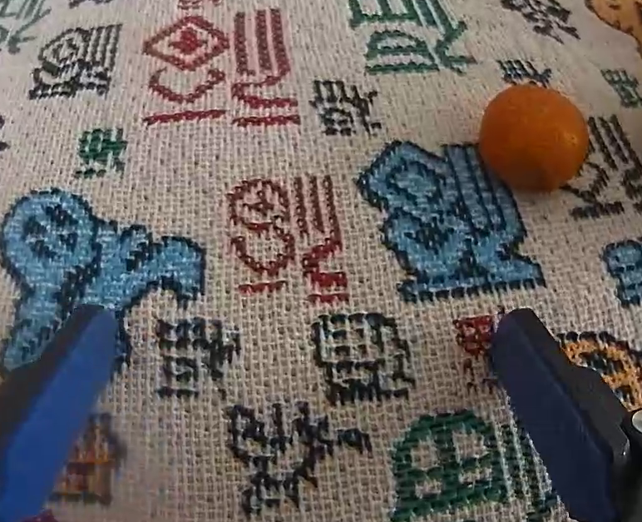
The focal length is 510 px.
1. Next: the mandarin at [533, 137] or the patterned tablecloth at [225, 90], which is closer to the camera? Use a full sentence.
In the depth comparison of the mandarin at [533, 137] and the patterned tablecloth at [225, 90], the closer one is the mandarin.
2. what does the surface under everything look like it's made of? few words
woven fabric
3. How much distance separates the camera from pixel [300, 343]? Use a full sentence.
Seen from the camera, pixel [300, 343] lies at a depth of 11.7cm.
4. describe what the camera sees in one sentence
A small orange citrus fruit sits on a beige woven cloth covered in colourful character-like symbols, with two blue gripper fingers at the bottom.
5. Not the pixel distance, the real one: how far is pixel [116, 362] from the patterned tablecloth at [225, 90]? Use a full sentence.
As the crow flies, pixel [116, 362] to the patterned tablecloth at [225, 90] is 9.0cm.
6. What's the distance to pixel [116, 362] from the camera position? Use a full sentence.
Pixel [116, 362] is at a depth of 11.3cm.
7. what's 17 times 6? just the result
102
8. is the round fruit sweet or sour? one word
Unknown
